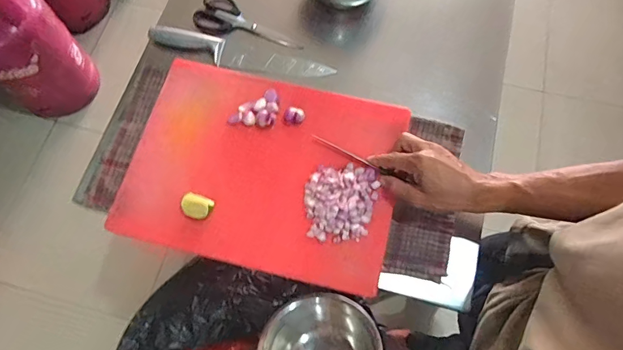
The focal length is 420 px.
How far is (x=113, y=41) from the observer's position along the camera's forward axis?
5.868ft

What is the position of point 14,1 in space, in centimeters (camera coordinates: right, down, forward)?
(-89.2, -52.0, 125.1)

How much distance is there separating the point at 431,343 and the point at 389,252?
2.399ft

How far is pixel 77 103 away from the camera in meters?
1.58

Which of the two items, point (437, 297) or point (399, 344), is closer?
point (437, 297)

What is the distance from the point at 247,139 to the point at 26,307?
4.055 feet

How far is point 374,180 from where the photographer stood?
1.962ft

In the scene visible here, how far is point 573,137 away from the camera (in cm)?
177.2

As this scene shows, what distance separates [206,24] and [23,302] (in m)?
1.22

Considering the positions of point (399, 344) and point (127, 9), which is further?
point (127, 9)

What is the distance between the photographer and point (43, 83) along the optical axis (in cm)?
148.9

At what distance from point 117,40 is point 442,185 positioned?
1.72m

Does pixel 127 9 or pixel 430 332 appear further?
pixel 127 9

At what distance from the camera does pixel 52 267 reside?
142.9cm

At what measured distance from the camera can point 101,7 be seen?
1.70 metres

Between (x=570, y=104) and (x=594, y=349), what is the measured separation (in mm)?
1616

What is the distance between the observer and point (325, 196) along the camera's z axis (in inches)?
23.06

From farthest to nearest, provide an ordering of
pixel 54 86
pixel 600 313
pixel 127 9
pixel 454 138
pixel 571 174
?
1. pixel 127 9
2. pixel 54 86
3. pixel 454 138
4. pixel 571 174
5. pixel 600 313

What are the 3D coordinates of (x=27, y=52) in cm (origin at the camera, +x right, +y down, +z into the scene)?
(-92.2, -39.6, 135.3)

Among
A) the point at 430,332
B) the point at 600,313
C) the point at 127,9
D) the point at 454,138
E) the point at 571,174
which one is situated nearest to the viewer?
the point at 600,313

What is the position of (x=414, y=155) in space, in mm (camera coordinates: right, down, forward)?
(135, -26, 545)

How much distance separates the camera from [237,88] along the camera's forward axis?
65.6 cm

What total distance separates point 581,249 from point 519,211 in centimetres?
12.3
